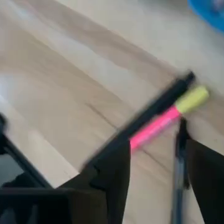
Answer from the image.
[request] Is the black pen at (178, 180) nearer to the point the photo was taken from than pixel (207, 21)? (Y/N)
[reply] N
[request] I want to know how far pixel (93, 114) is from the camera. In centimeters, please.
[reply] 19.8
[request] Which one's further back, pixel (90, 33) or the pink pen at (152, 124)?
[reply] pixel (90, 33)
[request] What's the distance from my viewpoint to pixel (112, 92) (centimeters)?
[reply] 18.4
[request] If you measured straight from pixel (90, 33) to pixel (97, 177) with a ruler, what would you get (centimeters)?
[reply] 15.9
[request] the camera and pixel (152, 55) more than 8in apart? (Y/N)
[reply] N
